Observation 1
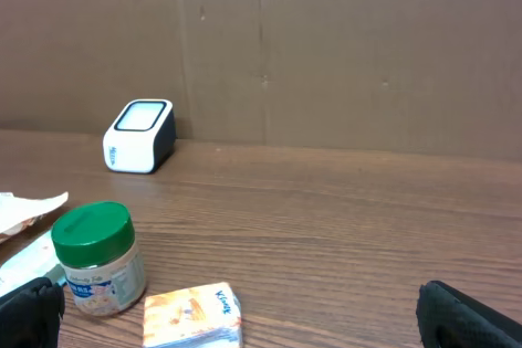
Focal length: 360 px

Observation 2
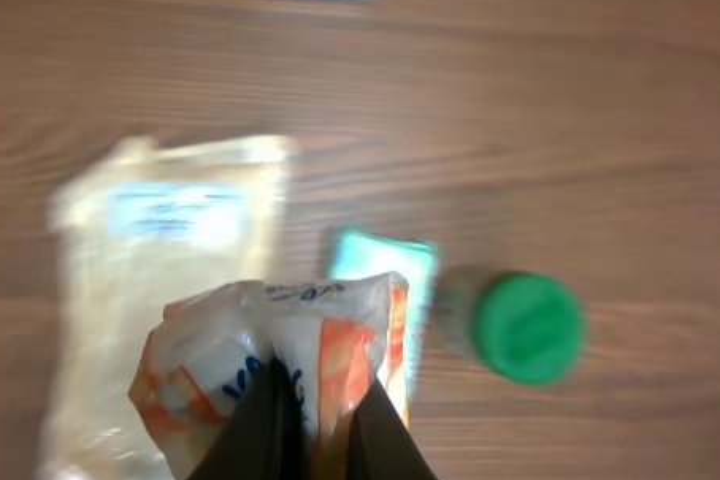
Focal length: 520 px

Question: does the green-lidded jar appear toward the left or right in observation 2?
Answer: right

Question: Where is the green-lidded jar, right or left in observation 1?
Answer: left

